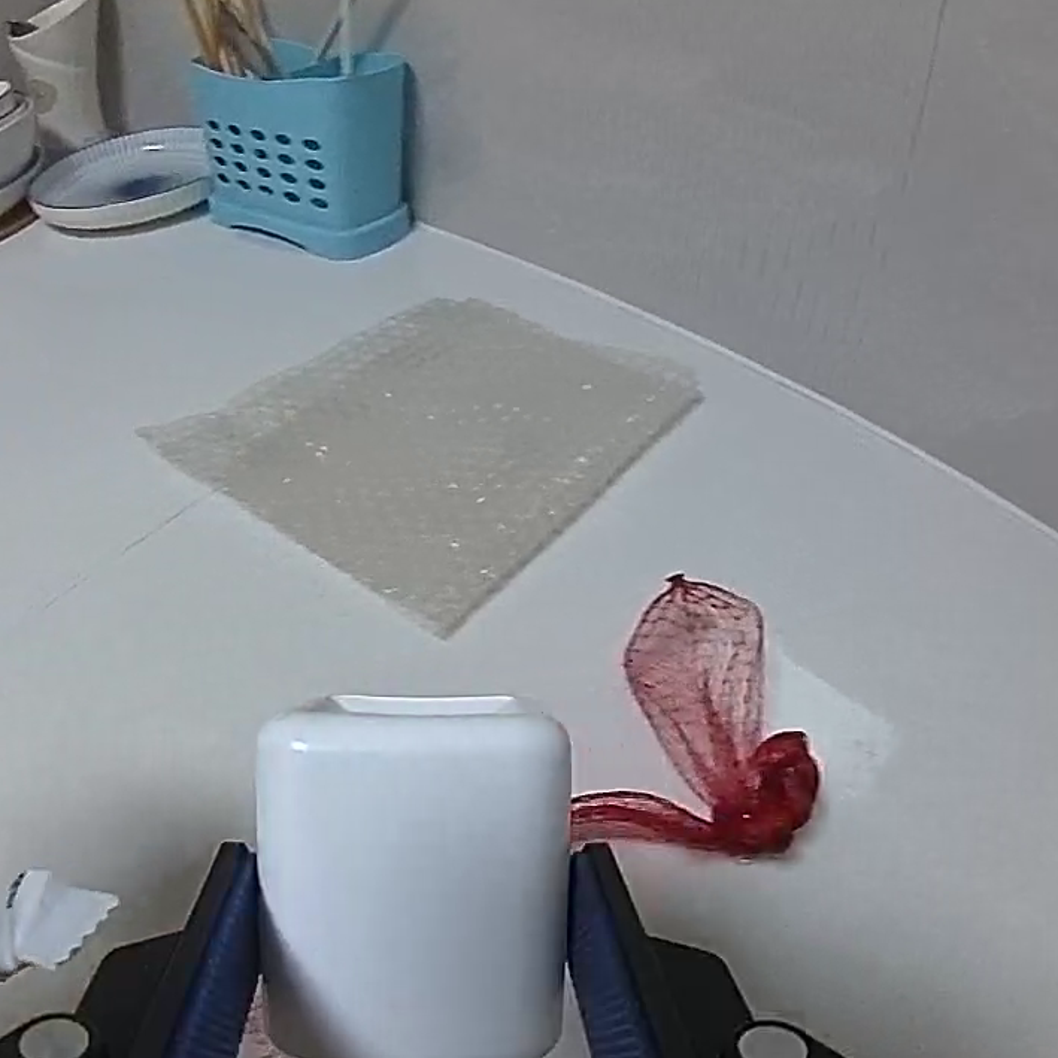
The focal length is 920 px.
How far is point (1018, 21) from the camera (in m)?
0.266
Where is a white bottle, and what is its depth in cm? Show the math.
Location: (412, 821)
Edges: (264, 942), (564, 942)
Apparent span = 564 - 264 = 300 px
Real span ≈ 3.7 cm
Depth = focal length · real span / apparent span = 920 · 3.7 / 300 = 11.3 cm
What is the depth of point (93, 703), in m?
0.352
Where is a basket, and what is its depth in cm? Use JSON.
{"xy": [305, 154], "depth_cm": 53.2}
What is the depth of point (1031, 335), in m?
0.359
